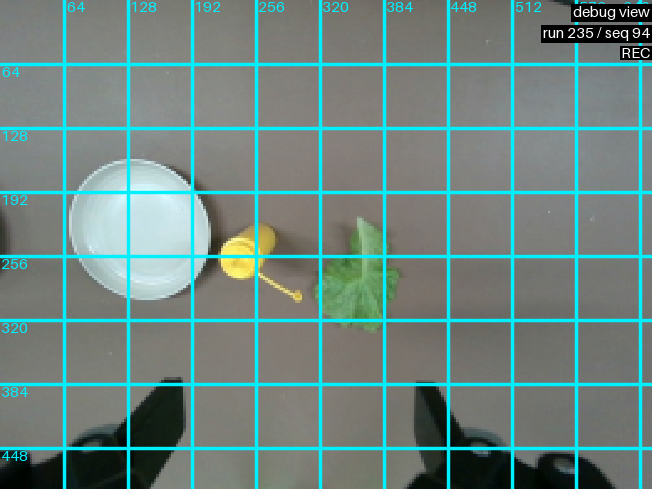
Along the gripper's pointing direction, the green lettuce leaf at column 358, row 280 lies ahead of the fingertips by forty centimetres.
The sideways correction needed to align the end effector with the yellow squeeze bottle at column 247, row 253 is seven centimetres left.
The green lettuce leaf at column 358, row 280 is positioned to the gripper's right.
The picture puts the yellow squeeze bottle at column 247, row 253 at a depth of forty-three centimetres.
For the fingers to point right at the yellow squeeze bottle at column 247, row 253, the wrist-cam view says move up.
